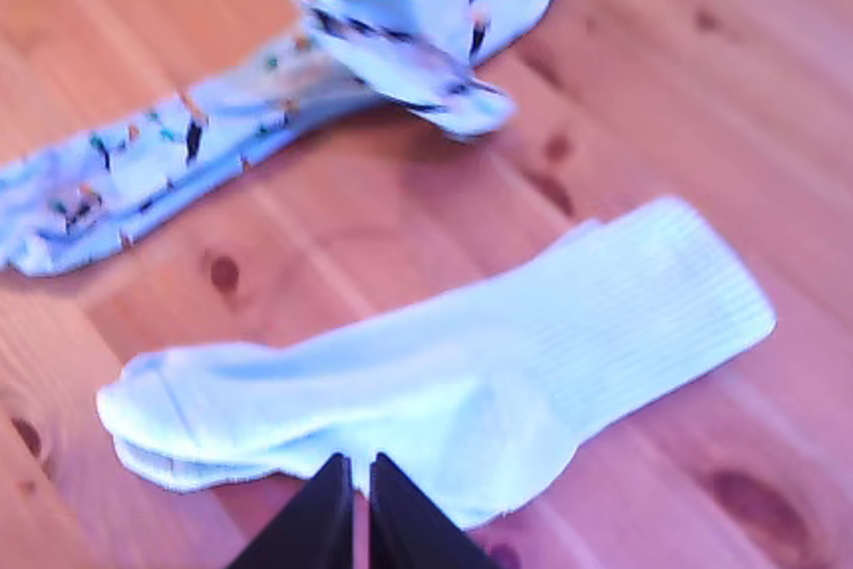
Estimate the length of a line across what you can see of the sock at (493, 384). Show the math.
Physical size: about 22.9 cm
Edge pixels: (163, 484), (766, 302)
Size in pixels = sqrt((766 - 163)^2 + (484 - 302)^2) = 630 px
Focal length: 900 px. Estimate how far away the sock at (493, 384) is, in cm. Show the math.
Distance from the camera = focal length * physical size / size in pixels = 900 * 22.9 / 630 = 32.7 cm
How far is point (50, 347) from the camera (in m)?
0.35
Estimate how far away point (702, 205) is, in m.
0.39
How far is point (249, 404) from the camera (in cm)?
27.0
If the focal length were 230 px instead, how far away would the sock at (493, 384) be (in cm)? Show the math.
Distance from the camera = focal length * physical size / size in pixels = 230 * 22.9 / 630 = 8.4 cm
